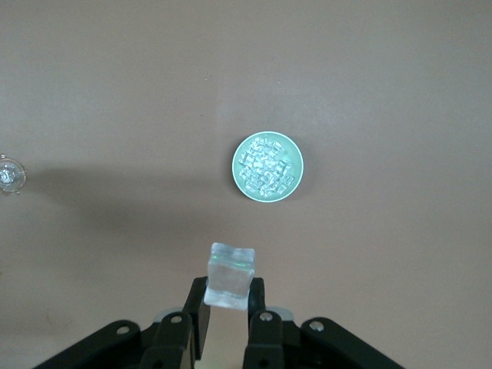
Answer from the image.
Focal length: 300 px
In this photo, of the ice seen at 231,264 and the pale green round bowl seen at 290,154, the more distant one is the pale green round bowl.
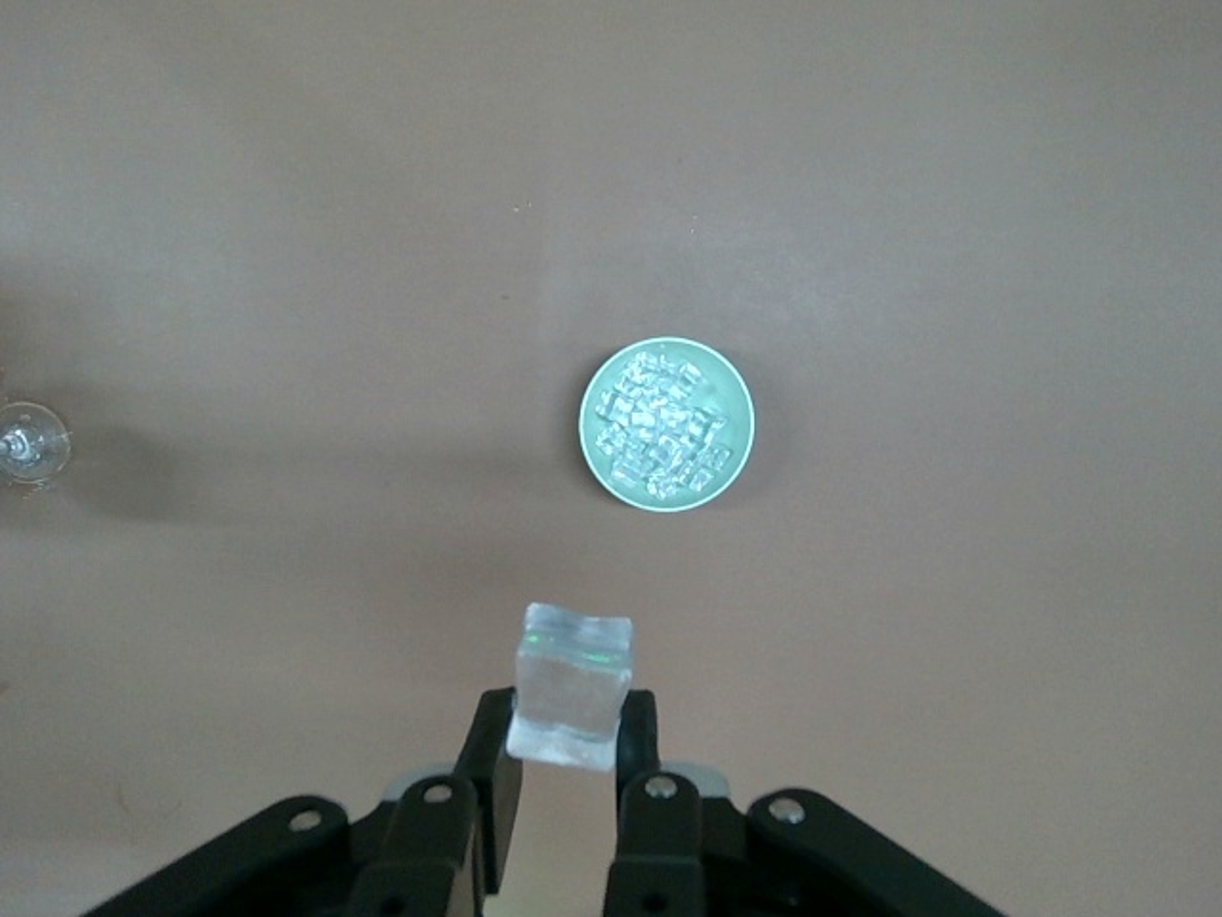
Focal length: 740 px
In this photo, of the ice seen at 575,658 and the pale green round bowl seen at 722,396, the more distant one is the pale green round bowl.
